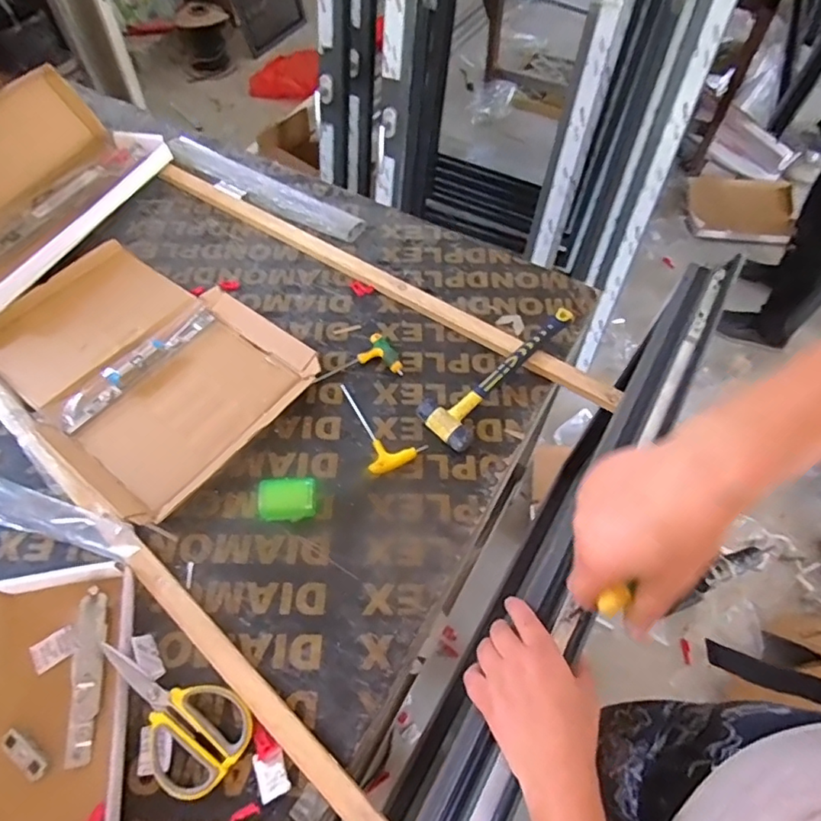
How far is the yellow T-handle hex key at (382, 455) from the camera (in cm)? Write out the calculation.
Edges: (340, 386), (423, 450)
Actual size across the view ~ 13.4 cm
Size in pixels = sqrt((423 - 340)**2 + (450 - 386)**2) = 105 px
Focal length ~ 540 px
Distance from the camera = focal length * actual size / size in pixels = 540 * 13.4 / 105 = 68.9 cm
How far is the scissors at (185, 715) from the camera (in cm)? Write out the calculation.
Edges: (111, 645), (170, 797)
Actual size across the view ~ 15.4 cm
Size in pixels = sqrt((170 - 111)**2 + (797 - 645)**2) = 163 px
Distance from the camera = focal length * actual size / size in pixels = 540 * 15.4 / 163 = 51.0 cm
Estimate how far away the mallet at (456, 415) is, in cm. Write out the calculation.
Edges: (565, 308), (450, 448)
Actual size across the view ~ 24.0 cm
Size in pixels = sqrt((565 - 450)**2 + (448 - 308)**2) = 181 px
Distance from the camera = focal length * actual size / size in pixels = 540 * 24.0 / 181 = 71.6 cm
